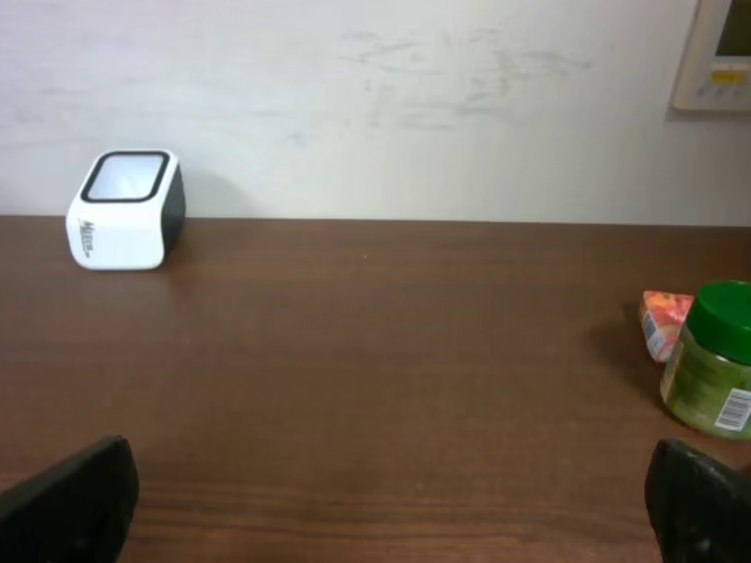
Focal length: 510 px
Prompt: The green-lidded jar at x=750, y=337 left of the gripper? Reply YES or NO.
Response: NO.

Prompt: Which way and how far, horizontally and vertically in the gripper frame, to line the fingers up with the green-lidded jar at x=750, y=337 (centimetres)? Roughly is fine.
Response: Go 21 centimetres to the right and 8 centimetres down.

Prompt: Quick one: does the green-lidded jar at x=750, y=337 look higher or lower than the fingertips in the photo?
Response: In the photo, the green-lidded jar at x=750, y=337 appears higher than the fingertips.

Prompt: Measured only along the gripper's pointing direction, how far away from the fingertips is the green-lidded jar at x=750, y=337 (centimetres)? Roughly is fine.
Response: I'd say 18 centimetres.

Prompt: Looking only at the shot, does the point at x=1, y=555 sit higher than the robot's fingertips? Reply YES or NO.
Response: NO.

